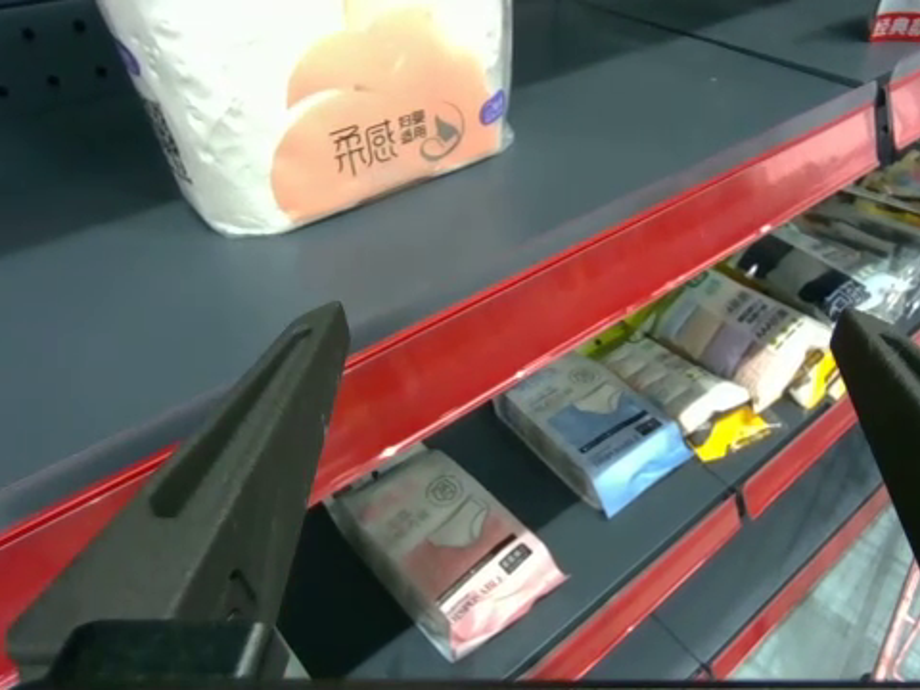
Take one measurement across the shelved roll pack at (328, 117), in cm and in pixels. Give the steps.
Physical span ≈ 14.9 cm
Opposite edges: (150, 117), (503, 117)
Apparent span = 503 − 150 = 353 px
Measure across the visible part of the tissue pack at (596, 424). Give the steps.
Physical span ≈ 12.7 cm
Opposite edges: (553, 468), (631, 389)
Apparent span = √((631 − 553)² + (468 − 389)²) = 111 px
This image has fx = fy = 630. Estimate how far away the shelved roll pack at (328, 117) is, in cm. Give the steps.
Distance = focal length × physical span / apparent span = 630 × 14.9 / 353 = 26.6 cm
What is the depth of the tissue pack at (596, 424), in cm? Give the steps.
Distance = focal length × physical span / apparent span = 630 × 12.7 / 111 = 72.1 cm
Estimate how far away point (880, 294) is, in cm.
75.7
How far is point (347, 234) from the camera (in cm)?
27.3
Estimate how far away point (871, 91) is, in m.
0.38
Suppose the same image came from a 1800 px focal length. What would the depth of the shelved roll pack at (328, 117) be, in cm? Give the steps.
Distance = focal length × physical span / apparent span = 1800 × 14.9 / 353 = 76.0 cm
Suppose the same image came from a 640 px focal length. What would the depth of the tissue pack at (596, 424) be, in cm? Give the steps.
Distance = focal length × physical span / apparent span = 640 × 12.7 / 111 = 73.2 cm
